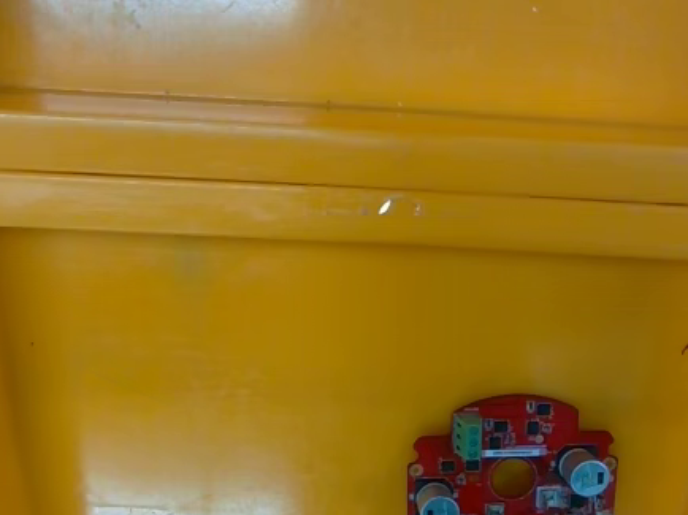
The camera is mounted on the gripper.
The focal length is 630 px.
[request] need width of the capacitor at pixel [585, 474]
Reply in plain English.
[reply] It measures about 2.0cm.
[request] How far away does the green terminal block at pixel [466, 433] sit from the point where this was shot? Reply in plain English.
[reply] 25.5cm from the camera.
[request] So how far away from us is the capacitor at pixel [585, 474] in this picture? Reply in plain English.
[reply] It's about 25.2cm away.
